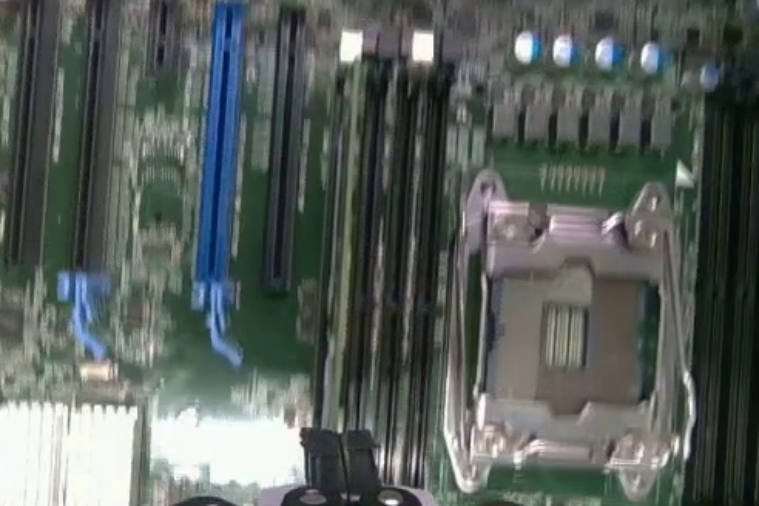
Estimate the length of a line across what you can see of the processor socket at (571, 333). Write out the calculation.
Actual size ≈ 8.4 cm
Edges: (566, 465), (576, 206)
Size in the image = √((576 - 566)² + (465 - 206)²) = 259 px
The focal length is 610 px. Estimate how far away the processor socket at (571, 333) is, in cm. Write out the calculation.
Depth = focal length · actual size / size in the image = 610 · 8.4 / 259 = 19.8 cm
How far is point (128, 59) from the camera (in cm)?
19.8
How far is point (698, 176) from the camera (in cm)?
20.1
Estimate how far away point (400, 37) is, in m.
0.187
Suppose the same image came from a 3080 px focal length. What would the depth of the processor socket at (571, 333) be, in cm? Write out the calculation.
Depth = focal length · actual size / size in the image = 3080 · 8.4 / 259 = 99.9 cm
